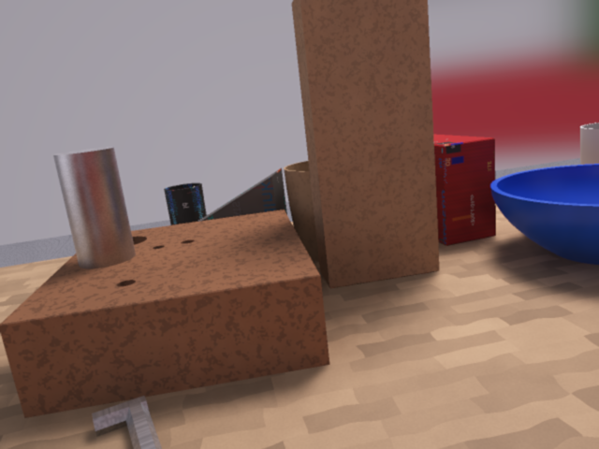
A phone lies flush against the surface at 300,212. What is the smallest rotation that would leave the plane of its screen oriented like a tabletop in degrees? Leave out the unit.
86
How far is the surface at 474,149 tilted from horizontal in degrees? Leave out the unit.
90
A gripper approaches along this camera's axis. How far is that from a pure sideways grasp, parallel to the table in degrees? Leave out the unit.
14
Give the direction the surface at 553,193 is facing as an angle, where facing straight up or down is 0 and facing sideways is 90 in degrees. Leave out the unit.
56
